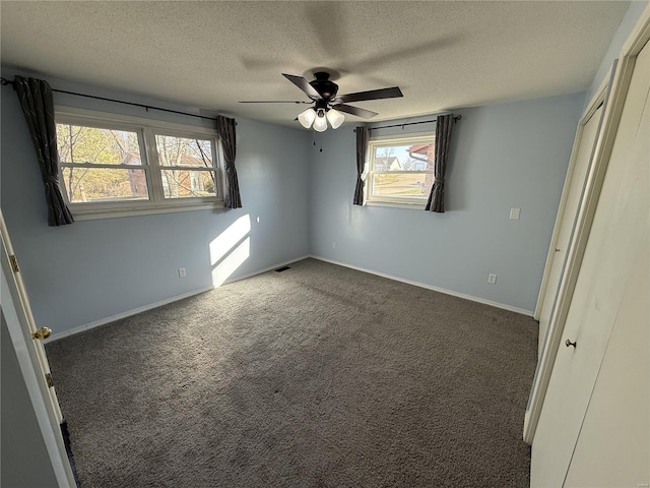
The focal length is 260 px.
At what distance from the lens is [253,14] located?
1.32 m

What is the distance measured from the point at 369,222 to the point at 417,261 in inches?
38.1

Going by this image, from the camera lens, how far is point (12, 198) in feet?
6.93

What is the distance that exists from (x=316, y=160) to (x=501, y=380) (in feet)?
12.8

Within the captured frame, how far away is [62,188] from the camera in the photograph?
236 cm

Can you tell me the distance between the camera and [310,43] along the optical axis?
158cm

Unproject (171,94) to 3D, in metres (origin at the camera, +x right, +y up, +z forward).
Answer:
(-1.55, 1.51, 2.59)

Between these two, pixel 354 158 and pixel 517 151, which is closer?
pixel 517 151

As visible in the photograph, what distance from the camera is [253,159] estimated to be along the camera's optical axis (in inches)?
149

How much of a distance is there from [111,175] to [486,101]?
13.0 ft

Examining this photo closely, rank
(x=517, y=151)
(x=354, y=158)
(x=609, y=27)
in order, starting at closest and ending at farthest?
(x=609, y=27) → (x=517, y=151) → (x=354, y=158)

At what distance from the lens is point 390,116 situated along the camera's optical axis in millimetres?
3379

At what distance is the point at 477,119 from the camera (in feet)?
9.57

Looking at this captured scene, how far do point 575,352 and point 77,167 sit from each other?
3777 millimetres

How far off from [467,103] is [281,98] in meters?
1.99

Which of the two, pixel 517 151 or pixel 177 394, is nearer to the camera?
pixel 177 394

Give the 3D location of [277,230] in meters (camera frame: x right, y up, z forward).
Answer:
(-0.81, 0.23, 4.40)

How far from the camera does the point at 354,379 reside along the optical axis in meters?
2.00

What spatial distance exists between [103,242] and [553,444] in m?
3.65

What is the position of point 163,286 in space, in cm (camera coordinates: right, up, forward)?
(-196, -51, 311)

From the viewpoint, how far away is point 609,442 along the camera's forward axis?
593 millimetres

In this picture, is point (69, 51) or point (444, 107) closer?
point (69, 51)

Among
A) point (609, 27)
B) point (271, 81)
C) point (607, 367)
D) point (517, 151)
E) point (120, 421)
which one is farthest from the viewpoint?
point (517, 151)
